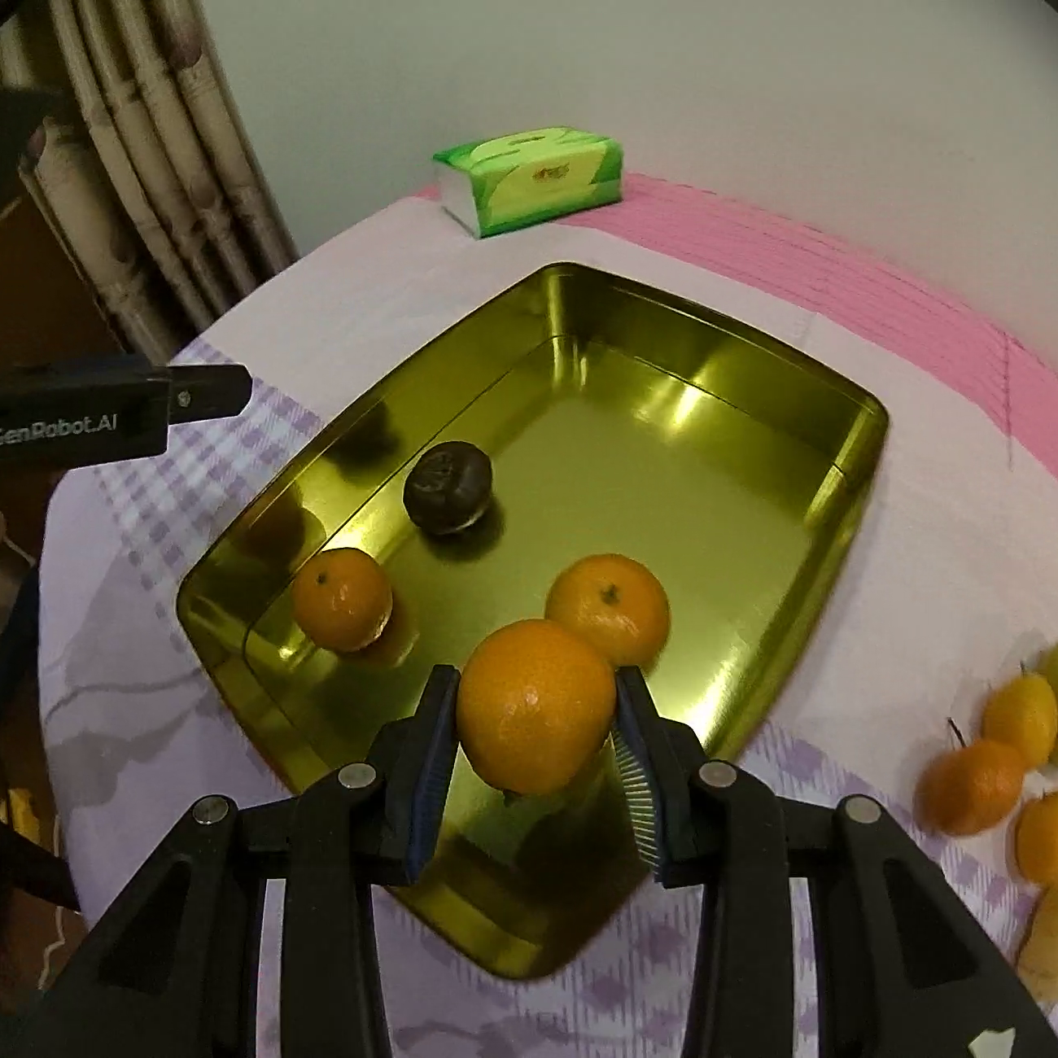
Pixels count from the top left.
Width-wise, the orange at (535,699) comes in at 34 millimeters.
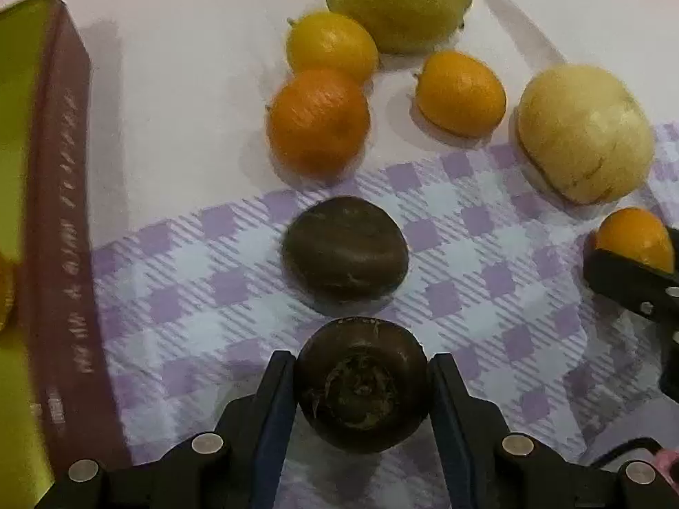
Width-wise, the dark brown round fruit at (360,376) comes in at 35 millimeters.
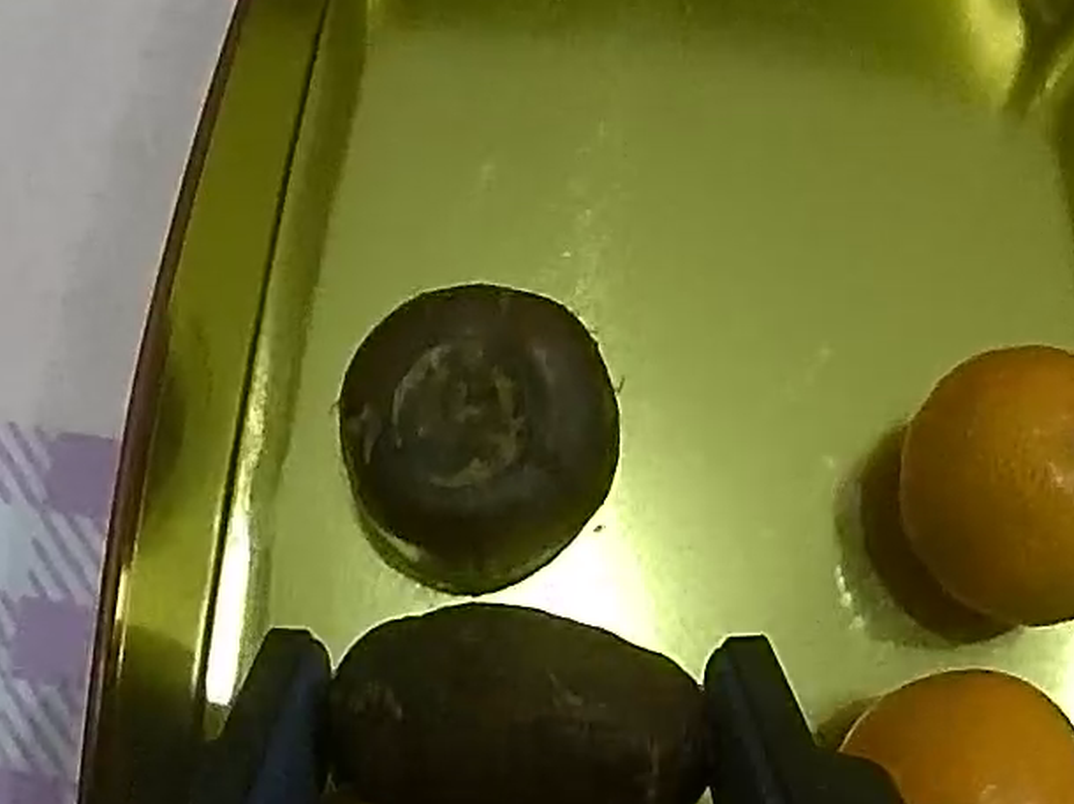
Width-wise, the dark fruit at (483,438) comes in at 37 millimeters.
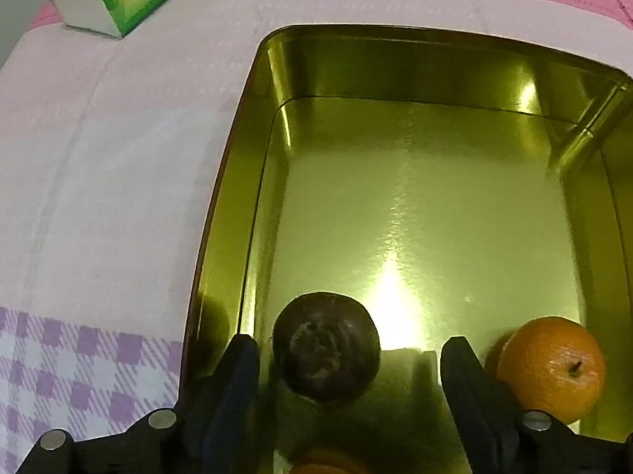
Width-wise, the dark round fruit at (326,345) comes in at 35 millimeters.
